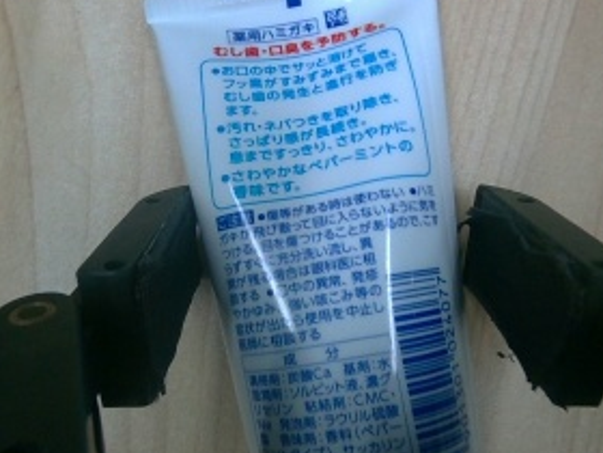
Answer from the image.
**Question:** Quick one: depth of the toothpaste tube at x=328, y=236?
**Answer:** 8.3 centimeters

**Question:** I wonder if the point at x=63, y=305 is further away from the camera than the point at x=535, y=67. Write 1 for yes and 0 for no.
**Answer:** 0

**Question:** The point at x=31, y=231 is it farther from camera than the point at x=160, y=259? Write 1 for yes and 0 for no.
**Answer:** 1

**Question:** What's the 3D distance the point at x=63, y=305 to the toothpaste tube at x=328, y=236?
**Answer:** 4.4 centimeters

**Question:** Find the depth of the point at x=177, y=406.
**Answer:** 11.0 centimeters

**Question:** The point at x=31, y=231 from the point at x=535, y=67, distance?
**Answer:** 12.1 centimeters

